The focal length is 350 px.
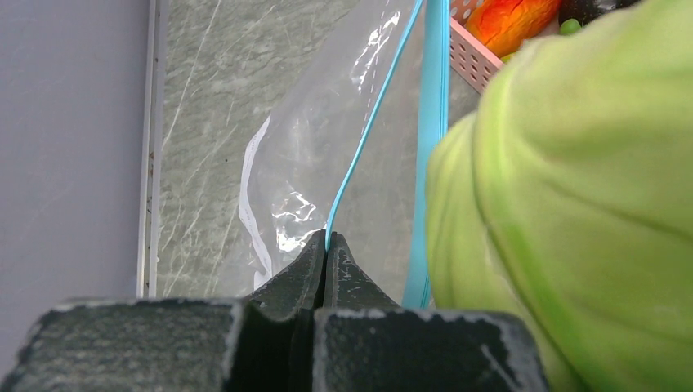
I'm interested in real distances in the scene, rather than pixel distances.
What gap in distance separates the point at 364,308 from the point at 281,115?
0.347m

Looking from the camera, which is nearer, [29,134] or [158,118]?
[29,134]

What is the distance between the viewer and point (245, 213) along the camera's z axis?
0.380 meters

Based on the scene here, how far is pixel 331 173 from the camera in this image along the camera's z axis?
36.2 centimetres

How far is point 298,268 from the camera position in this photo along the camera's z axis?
101mm

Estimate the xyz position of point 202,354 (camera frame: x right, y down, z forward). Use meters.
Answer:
(-0.013, 0.014, 0.031)

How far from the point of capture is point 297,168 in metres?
0.373

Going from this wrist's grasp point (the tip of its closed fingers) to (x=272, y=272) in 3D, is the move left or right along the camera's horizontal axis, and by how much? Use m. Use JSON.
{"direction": "left", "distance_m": 0.068}

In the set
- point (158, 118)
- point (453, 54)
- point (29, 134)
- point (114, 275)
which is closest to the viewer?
point (453, 54)

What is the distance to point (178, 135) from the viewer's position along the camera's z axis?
1.406ft

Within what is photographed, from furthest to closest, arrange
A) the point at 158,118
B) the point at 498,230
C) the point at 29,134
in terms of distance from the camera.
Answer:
the point at 158,118
the point at 29,134
the point at 498,230

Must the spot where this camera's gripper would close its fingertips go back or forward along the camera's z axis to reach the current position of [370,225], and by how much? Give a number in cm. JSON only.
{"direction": "forward", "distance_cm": 19.2}

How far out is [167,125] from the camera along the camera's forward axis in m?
0.436

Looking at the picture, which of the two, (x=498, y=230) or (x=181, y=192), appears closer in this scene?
(x=498, y=230)

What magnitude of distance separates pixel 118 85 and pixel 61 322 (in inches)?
20.96

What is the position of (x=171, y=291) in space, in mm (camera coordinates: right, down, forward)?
(-193, 103, 389)

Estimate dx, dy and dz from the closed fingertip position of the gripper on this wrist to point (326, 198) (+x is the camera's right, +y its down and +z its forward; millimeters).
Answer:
(-13, -17, 208)

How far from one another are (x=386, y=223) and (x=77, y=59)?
1.345ft

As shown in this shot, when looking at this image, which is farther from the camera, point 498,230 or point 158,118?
point 158,118

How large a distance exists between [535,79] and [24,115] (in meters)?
0.461

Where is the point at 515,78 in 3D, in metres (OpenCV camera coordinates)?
(0.034, -0.024, 0.071)

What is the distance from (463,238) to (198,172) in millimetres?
387

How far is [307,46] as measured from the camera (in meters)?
0.402

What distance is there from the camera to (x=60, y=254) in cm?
36.2

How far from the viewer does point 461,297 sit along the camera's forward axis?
7.9cm

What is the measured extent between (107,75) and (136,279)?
10.33 inches

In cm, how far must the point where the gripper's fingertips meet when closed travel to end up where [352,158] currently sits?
21.6
